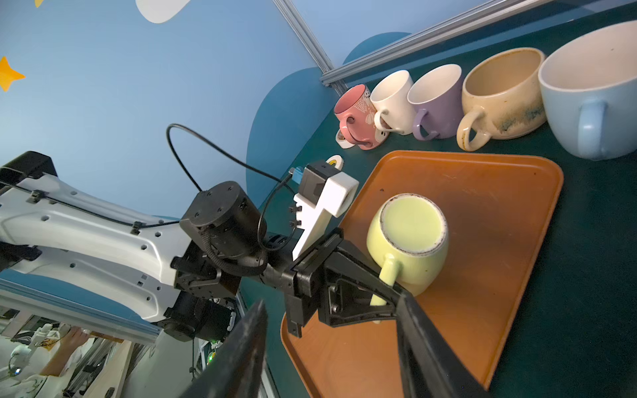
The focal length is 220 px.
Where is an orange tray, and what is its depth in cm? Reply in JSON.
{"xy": [499, 213], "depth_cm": 27.6}
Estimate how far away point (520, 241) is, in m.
0.246
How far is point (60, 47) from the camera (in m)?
0.507
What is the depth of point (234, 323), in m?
0.466
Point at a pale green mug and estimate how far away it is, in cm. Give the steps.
Location: (410, 237)
Edges: (390, 281), (427, 198)
Span in the image = √((427 - 390)² + (281 - 198)²) = 91 px
Actual span ≈ 8.1 cm
Distance = focal length · actual span / span in the image = 220 · 8.1 / 91 = 19.6 cm
